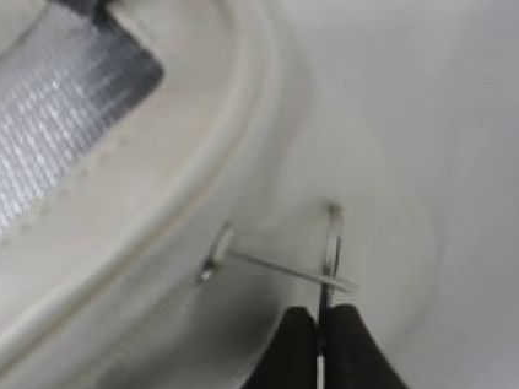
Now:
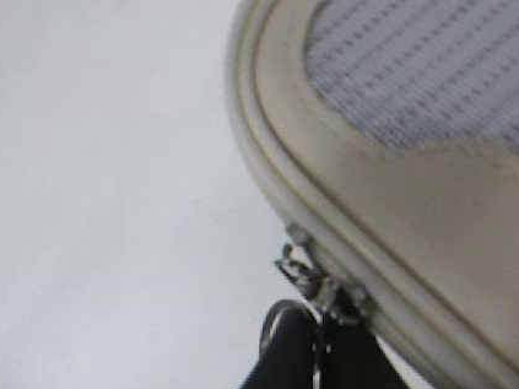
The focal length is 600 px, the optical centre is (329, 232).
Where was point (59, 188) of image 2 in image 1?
out of view
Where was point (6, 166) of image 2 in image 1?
out of view
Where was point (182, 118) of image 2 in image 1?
out of view
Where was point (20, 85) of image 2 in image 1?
out of view
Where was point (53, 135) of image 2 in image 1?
out of view
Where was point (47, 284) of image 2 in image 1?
out of view
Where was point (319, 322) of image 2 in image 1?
on the gripper
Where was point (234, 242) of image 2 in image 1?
out of view
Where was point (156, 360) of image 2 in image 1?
out of view
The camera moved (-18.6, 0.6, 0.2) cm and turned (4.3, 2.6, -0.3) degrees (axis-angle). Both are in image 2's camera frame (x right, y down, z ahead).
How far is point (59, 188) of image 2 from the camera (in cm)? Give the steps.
Match in image 1: out of view, so can't triangulate
Depth ~ 28.8 cm
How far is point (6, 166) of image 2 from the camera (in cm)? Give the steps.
Match in image 1: out of view, so can't triangulate
Depth ~ 30.4 cm
